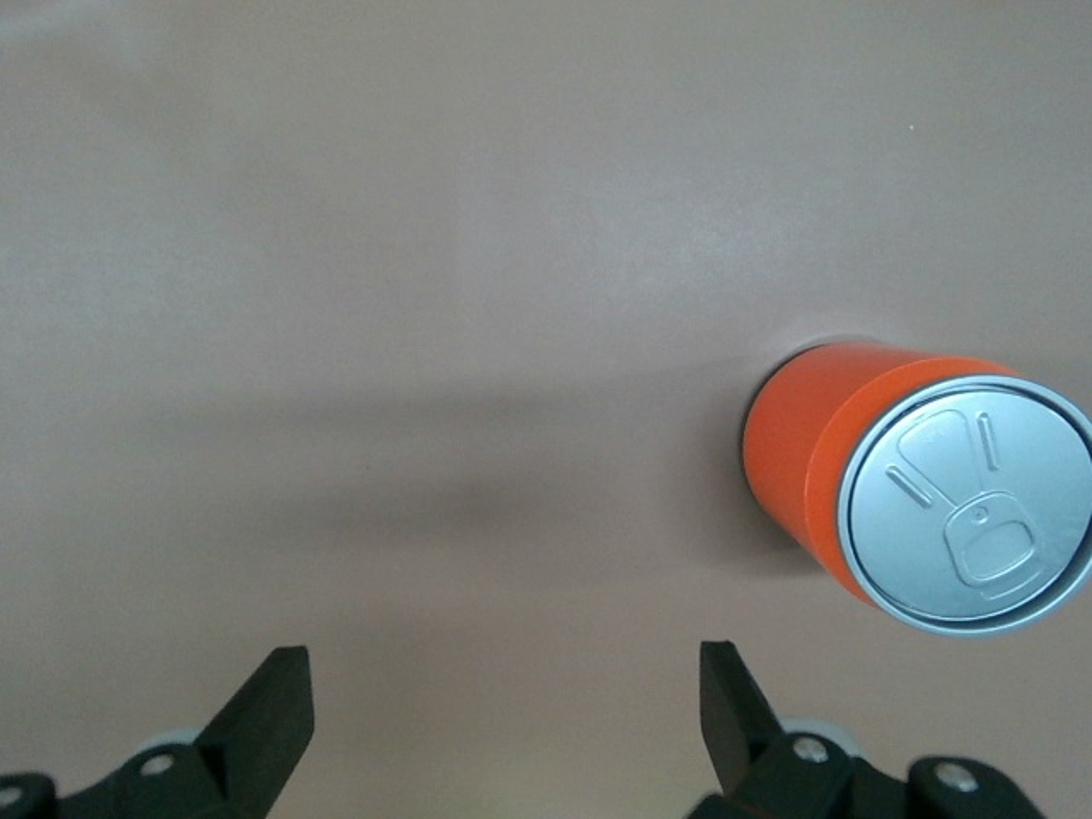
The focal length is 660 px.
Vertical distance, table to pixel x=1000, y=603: 20.2 centimeters
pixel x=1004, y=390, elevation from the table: 20.3 centimeters
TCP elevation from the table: 44.9 centimeters
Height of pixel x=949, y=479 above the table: 20.3 centimeters
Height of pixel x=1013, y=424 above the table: 20.3 centimeters
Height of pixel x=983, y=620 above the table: 20.1 centimeters
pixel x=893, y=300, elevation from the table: 0.0 centimeters
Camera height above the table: 60.0 centimeters
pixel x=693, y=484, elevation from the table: 0.0 centimeters
